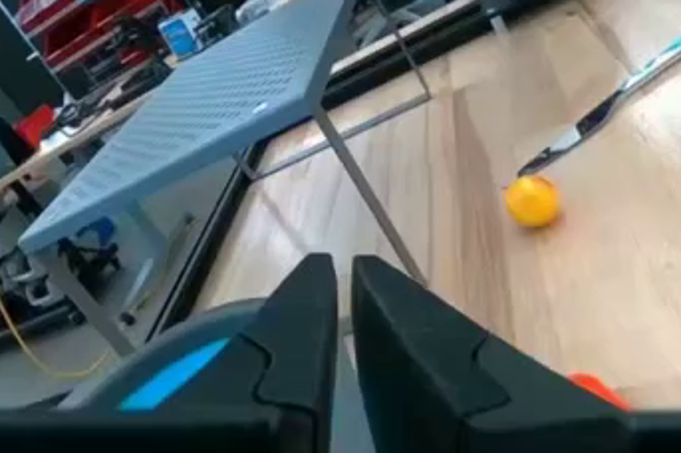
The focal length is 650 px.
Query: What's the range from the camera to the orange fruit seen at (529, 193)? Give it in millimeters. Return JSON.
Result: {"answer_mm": 381}
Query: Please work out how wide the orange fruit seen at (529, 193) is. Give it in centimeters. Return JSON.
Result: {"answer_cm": 2.7}
